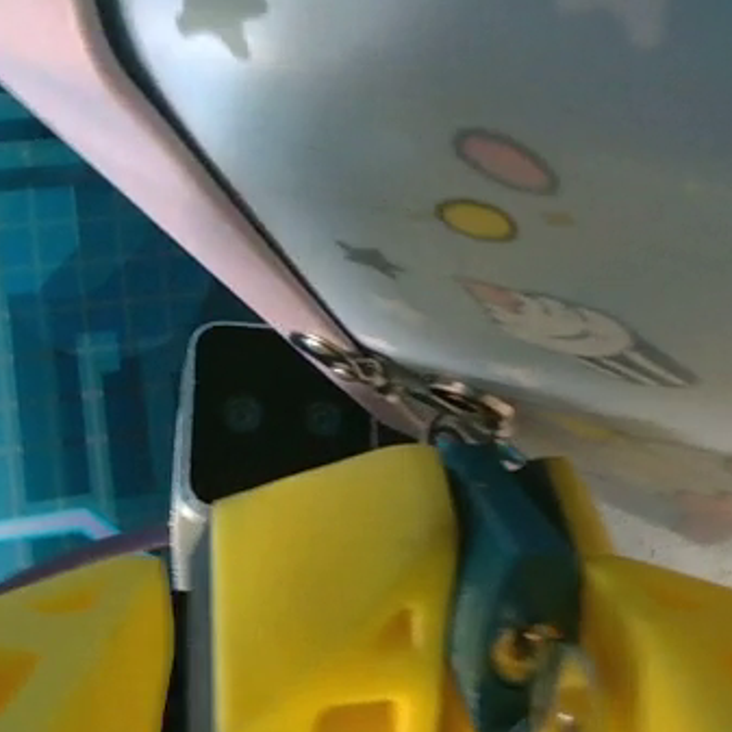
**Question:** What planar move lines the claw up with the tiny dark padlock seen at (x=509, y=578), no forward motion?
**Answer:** It needs 0.5 inches right and 0.4 inches up.

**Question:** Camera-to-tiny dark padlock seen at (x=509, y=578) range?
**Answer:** 3.3 inches, roughly.

